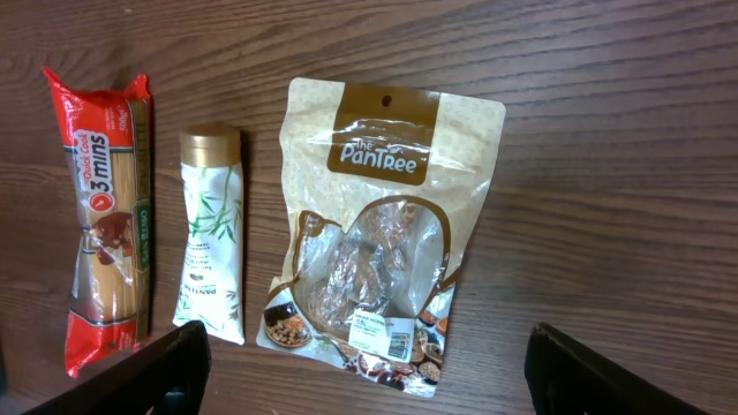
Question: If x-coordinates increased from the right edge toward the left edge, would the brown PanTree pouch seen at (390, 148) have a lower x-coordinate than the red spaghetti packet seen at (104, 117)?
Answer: Yes.

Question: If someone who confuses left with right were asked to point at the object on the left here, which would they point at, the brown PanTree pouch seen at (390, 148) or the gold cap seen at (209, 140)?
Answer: The brown PanTree pouch.

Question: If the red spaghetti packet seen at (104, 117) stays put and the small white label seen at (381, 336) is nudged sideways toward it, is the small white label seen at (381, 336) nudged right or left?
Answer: Left.

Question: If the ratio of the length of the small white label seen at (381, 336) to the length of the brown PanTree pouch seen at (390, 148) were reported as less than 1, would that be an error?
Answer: No.

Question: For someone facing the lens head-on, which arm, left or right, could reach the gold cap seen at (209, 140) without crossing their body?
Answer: Right.

